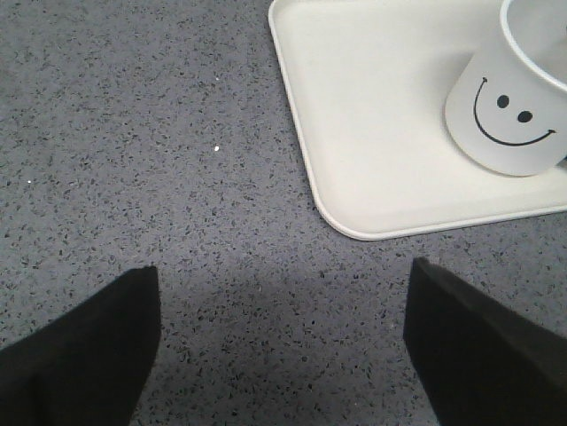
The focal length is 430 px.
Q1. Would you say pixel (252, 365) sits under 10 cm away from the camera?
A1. No.

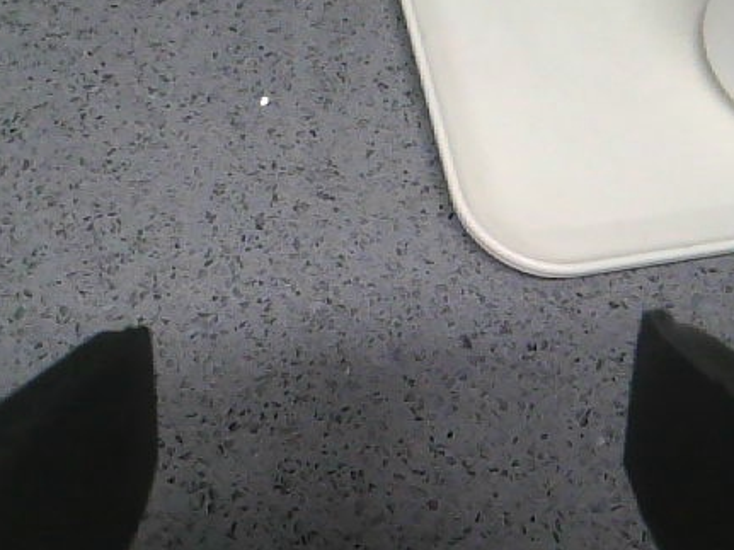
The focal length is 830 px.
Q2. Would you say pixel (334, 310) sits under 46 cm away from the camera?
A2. Yes.

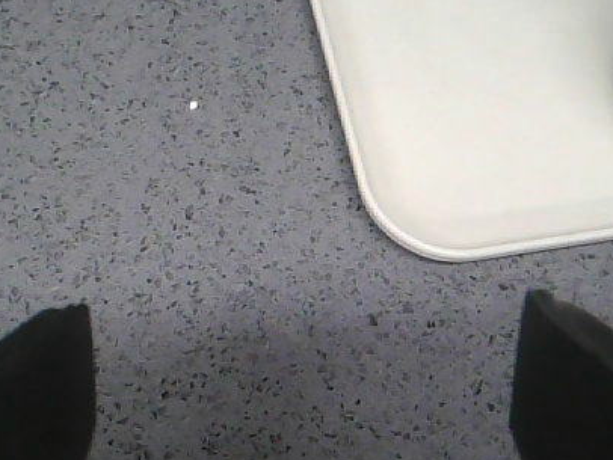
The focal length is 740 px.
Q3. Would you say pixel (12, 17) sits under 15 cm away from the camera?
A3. No.

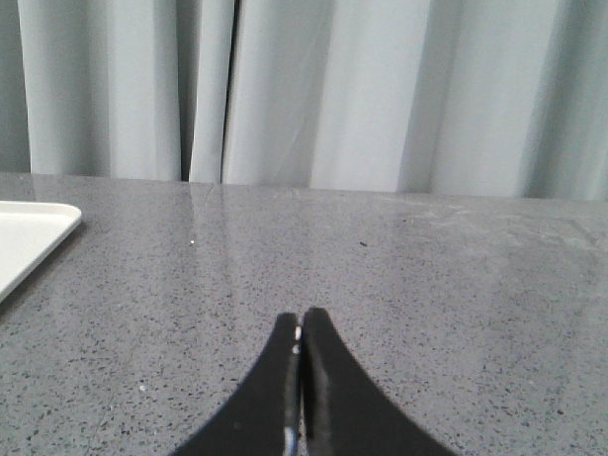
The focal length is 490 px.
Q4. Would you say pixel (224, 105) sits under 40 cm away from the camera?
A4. No.

